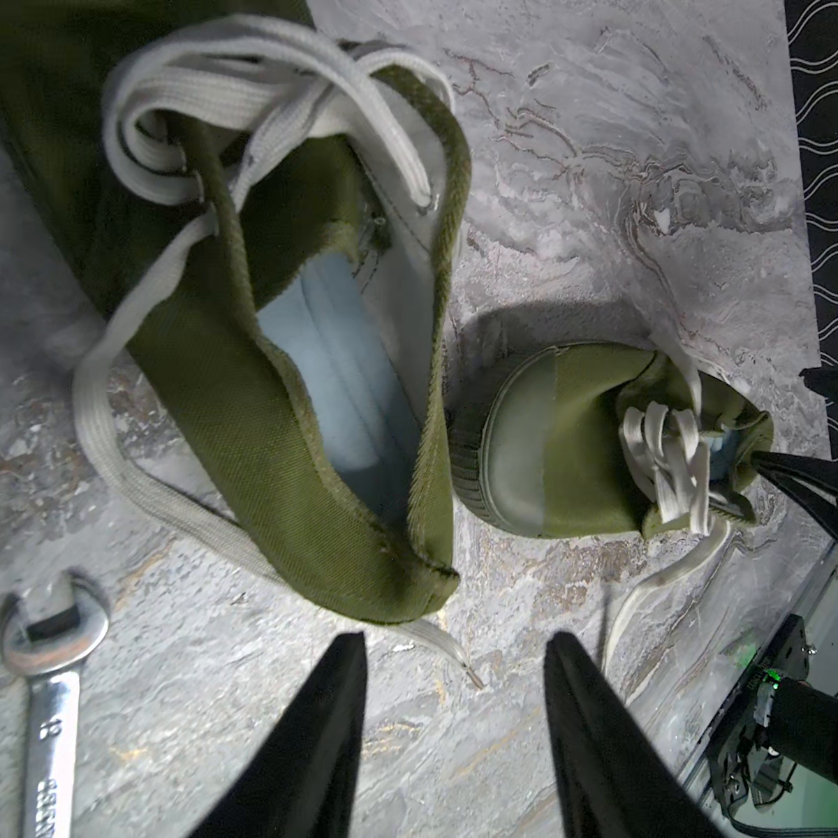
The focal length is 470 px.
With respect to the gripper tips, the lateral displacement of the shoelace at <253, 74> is 5.0 centimeters to the left.
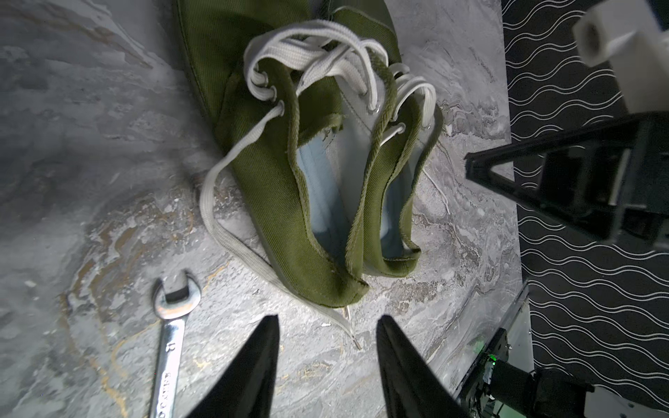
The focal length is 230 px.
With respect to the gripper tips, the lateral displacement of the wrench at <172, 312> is 10.0 centimeters to the left.
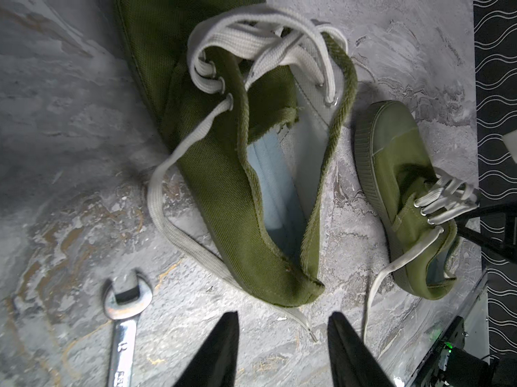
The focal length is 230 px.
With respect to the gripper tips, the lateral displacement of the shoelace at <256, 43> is 1.4 centimeters to the left.
